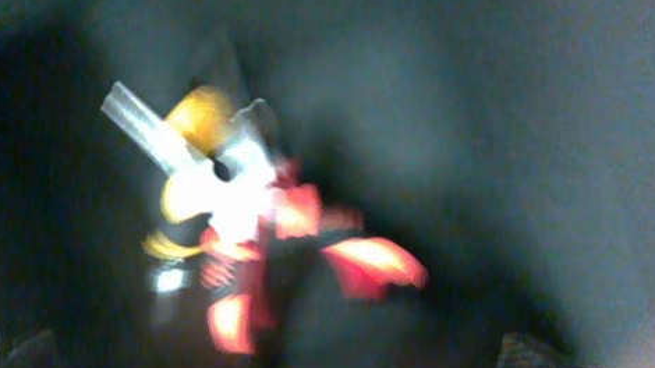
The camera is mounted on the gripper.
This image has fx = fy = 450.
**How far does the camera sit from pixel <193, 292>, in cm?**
about 21.0 centimetres

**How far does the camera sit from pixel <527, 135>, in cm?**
about 21.7 centimetres

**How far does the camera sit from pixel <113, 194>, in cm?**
about 20.2 centimetres

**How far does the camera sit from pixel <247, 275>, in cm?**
about 20.0 centimetres

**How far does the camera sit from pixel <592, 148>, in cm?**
about 22.2 centimetres

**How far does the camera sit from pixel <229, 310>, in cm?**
about 19.8 centimetres

